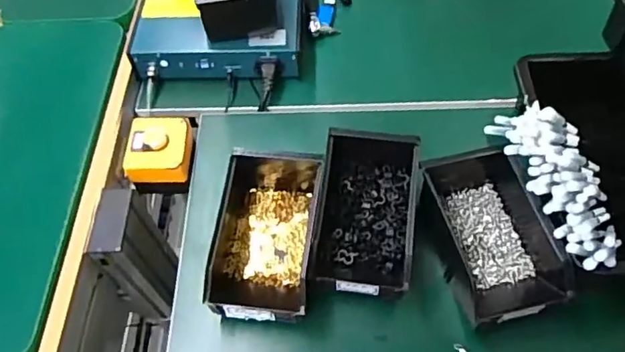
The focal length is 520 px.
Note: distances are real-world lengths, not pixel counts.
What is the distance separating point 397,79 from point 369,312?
0.643 metres

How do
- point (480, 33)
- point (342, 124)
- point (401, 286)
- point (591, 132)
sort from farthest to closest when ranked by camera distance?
point (480, 33) → point (342, 124) → point (591, 132) → point (401, 286)

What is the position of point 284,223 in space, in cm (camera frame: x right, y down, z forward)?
(-3.2, 5.5, 59.8)

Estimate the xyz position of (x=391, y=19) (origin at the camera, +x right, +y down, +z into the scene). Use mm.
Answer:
(159, -315, 1046)

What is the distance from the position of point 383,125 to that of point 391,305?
25.8cm

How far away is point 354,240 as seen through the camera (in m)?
0.570

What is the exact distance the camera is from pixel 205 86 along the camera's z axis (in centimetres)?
72.1

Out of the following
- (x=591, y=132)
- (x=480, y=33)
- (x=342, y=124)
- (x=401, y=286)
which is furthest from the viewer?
(x=480, y=33)

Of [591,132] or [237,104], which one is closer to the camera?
[591,132]

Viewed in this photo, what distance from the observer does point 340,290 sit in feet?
1.726

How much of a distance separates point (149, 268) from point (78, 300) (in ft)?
0.322

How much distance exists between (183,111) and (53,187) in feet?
0.807

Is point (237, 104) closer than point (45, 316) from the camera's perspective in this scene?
No

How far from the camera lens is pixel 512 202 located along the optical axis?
0.595 meters

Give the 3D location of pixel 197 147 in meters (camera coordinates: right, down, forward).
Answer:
(-0.149, -0.037, 0.671)

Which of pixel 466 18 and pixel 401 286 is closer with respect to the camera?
pixel 401 286

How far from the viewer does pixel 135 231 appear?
593 millimetres

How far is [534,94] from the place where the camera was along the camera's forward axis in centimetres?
60.1

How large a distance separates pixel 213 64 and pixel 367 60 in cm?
44.3

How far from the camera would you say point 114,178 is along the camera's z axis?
630mm

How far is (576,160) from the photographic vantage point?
19.61 inches

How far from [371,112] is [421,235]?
19.5 centimetres

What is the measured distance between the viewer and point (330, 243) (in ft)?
1.860
